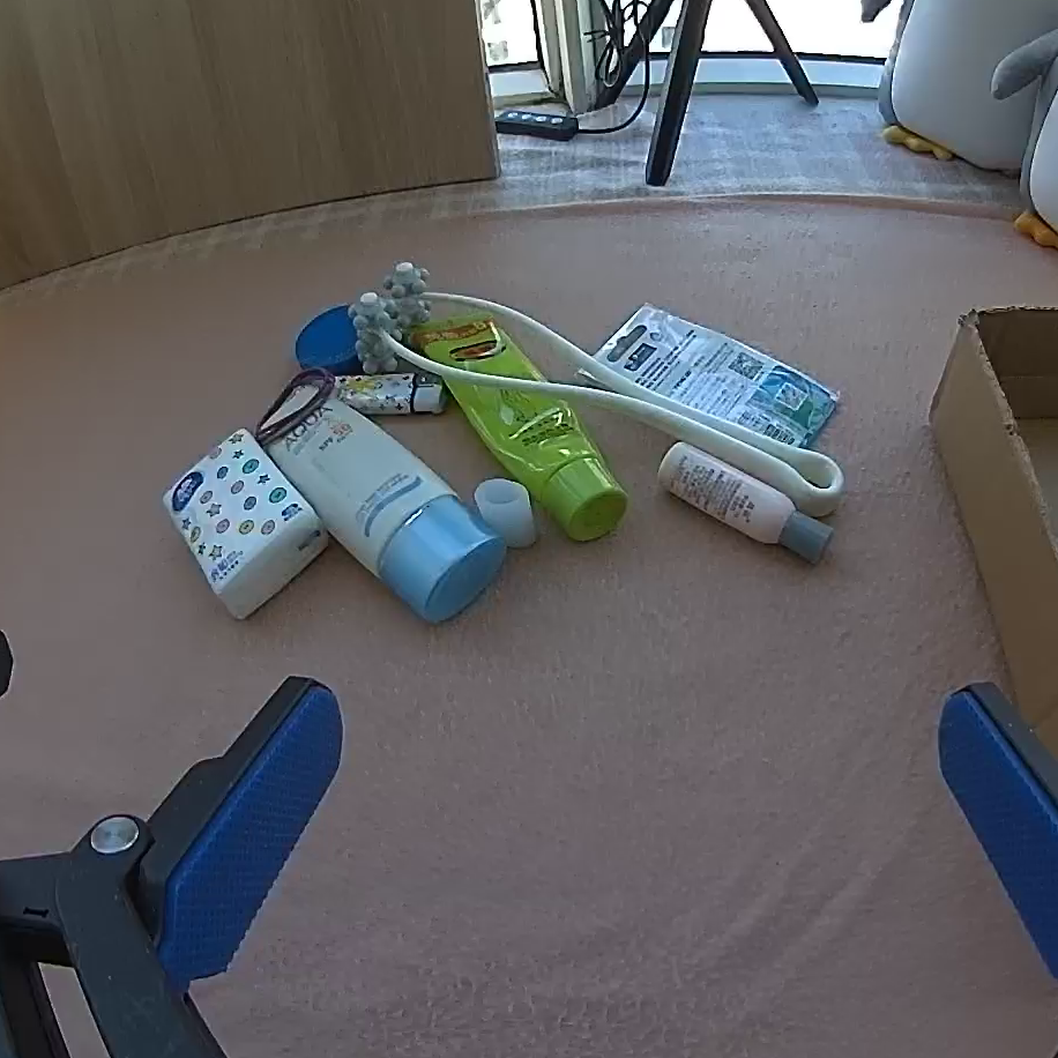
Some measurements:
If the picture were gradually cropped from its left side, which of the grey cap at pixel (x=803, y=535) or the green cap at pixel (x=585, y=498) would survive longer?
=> the grey cap
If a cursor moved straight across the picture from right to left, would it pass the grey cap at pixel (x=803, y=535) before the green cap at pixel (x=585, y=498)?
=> yes
